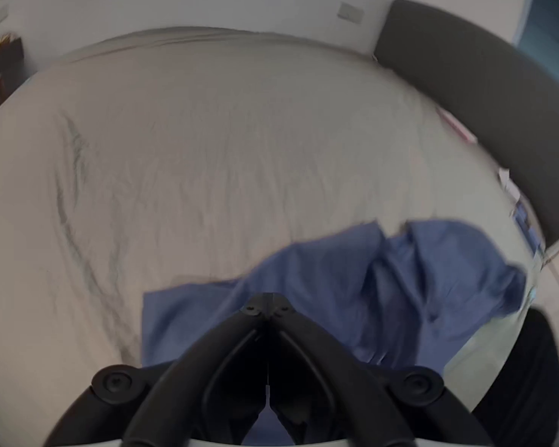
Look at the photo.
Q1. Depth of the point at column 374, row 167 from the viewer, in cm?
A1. Looks like 32.4 centimeters.

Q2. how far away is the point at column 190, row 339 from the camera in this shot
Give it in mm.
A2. Approximately 144 millimeters.

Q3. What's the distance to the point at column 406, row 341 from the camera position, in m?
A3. Roughly 0.180 meters.

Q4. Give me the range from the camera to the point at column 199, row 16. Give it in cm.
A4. Close to 69.1 centimeters.

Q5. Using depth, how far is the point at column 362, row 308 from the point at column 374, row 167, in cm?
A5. It's about 22.8 centimeters.

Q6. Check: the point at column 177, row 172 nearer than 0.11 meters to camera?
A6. Nope

